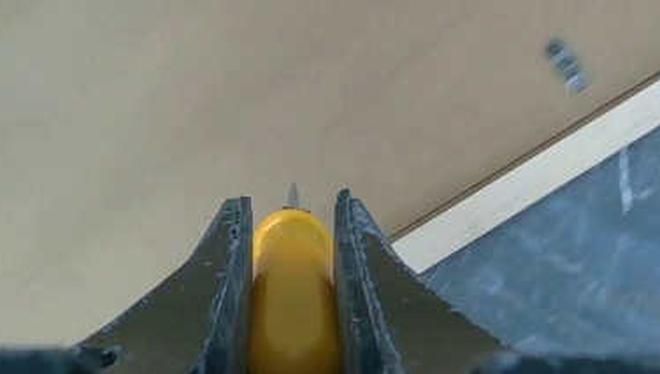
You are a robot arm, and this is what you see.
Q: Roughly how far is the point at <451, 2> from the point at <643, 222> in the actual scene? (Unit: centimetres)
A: Just about 11.7 cm.
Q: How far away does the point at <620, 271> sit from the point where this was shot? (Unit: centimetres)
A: It's about 30.8 cm away.
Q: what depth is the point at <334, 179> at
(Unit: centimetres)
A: Around 29.3 cm.
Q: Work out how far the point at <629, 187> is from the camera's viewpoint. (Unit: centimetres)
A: The camera is 30.7 cm from the point at <629, 187>.
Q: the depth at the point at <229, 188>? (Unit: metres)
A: It's about 0.289 m away.
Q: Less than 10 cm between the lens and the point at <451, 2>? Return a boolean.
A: false
